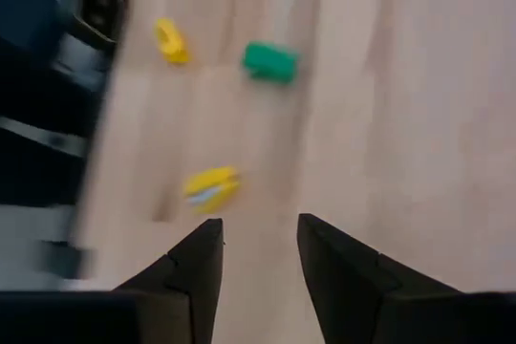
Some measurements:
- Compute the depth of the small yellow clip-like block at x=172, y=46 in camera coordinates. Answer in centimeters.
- 25.0 centimeters
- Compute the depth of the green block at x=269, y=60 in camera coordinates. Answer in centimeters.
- 21.5 centimeters
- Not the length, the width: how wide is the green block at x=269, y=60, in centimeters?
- 2.3 centimeters
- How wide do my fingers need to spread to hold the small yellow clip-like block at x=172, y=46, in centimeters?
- 2.1 centimeters
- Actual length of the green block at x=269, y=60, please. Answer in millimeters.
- 37 millimeters
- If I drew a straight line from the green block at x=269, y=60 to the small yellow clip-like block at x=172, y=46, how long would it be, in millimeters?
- 86 millimeters
